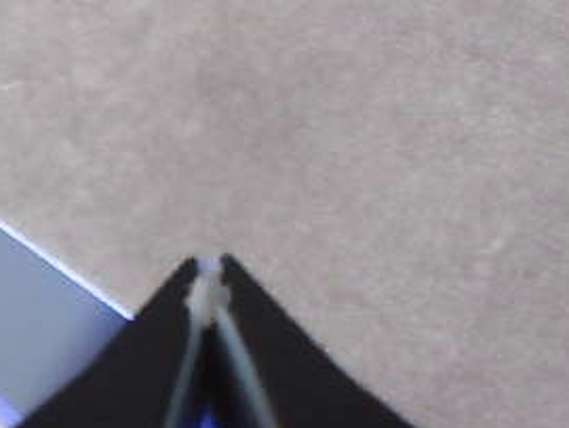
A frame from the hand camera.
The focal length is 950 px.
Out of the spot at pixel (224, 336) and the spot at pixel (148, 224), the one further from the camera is the spot at pixel (148, 224).
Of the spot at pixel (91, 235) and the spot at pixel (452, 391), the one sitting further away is the spot at pixel (91, 235).
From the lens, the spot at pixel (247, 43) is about 318 millimeters away.
